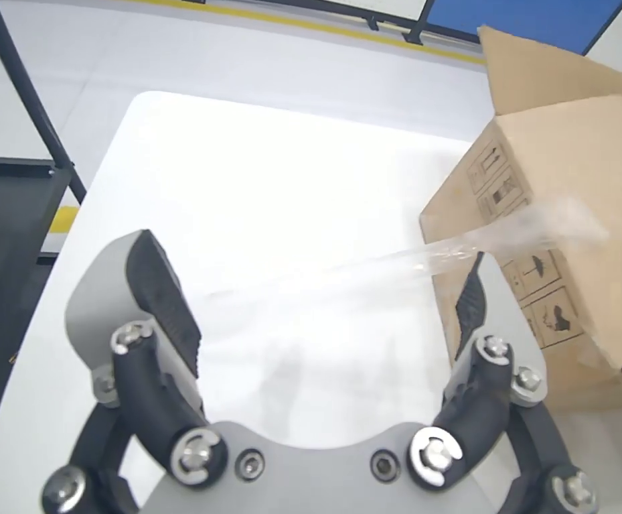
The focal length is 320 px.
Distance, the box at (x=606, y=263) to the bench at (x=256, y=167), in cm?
36.4 cm or so.
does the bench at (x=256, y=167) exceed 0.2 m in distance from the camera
yep
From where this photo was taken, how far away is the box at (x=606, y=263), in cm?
I'd estimate 21.2 cm.
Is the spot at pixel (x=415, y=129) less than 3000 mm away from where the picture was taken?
yep
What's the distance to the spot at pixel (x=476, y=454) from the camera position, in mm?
Approximately 63 mm.
